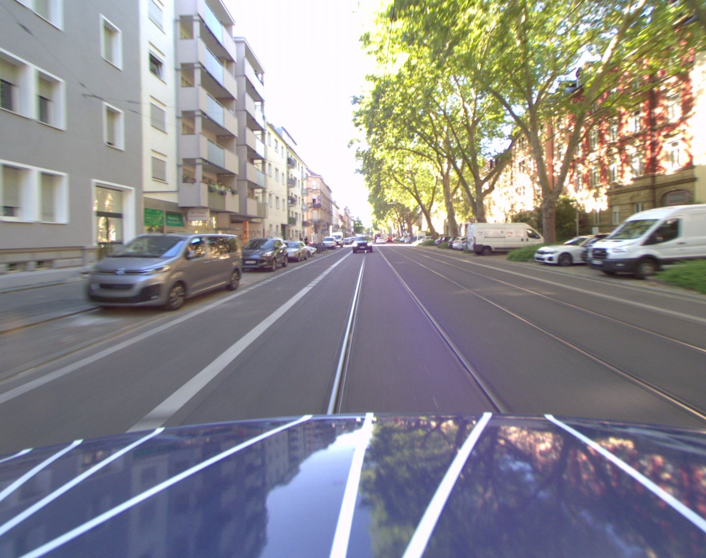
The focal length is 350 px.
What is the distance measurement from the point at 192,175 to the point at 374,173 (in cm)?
2850

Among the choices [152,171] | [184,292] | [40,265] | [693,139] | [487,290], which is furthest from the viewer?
[693,139]

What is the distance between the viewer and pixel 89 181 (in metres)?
13.7

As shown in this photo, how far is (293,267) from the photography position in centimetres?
2102

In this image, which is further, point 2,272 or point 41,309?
point 2,272

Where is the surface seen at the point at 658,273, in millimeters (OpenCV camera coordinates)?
(9871, -199, 10836)

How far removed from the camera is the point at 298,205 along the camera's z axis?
53424 millimetres

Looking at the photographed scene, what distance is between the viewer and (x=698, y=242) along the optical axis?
417 inches

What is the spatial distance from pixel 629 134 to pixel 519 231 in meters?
12.3

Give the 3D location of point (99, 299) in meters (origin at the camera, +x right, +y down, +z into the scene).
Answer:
(-5.40, 0.38, 7.85)

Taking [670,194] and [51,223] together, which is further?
[670,194]

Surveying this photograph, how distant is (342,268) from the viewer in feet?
59.9

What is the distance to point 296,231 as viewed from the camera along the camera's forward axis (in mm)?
52206

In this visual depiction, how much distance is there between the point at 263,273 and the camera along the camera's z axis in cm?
1752

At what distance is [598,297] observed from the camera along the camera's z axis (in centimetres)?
891

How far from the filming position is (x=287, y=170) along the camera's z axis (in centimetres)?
4573

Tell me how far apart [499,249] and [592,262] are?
528 inches

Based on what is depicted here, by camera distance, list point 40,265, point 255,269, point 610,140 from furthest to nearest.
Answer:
1. point 610,140
2. point 255,269
3. point 40,265

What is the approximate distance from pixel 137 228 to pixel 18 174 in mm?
5433

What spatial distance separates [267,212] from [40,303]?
23935mm

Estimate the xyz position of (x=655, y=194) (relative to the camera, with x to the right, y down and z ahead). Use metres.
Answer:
(22.14, -6.18, 23.83)

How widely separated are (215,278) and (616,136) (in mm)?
33191

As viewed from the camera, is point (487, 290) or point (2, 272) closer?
point (487, 290)
